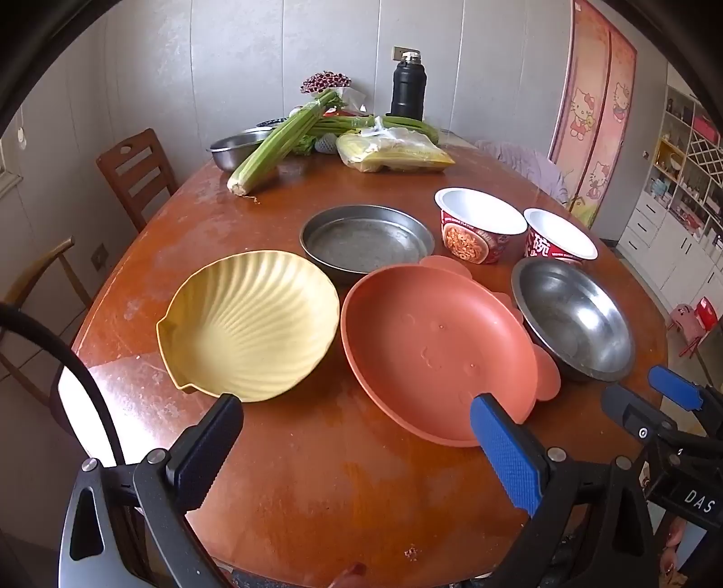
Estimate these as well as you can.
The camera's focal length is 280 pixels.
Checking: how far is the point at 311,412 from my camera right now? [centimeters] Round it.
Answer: The camera is 17 cm from the point at 311,412.
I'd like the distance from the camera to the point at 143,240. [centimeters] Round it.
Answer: Depth: 32 cm.
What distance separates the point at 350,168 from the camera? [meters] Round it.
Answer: Approximately 0.47 m.
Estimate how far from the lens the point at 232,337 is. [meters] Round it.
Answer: Depth: 0.20 m.
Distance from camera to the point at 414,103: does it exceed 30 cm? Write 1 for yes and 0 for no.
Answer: 1
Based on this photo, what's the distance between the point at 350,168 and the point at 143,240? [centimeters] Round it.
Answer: 39 cm
